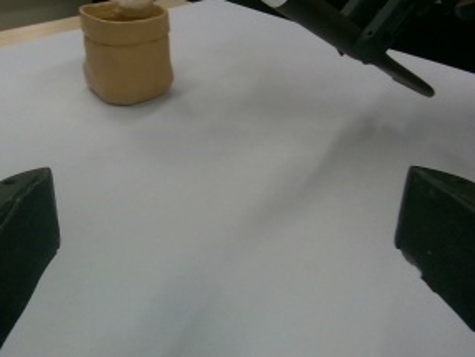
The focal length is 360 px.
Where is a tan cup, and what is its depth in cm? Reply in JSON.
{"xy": [127, 44], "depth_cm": 29.7}
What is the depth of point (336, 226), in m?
0.238
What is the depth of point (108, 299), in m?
0.182
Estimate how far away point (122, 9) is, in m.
0.329
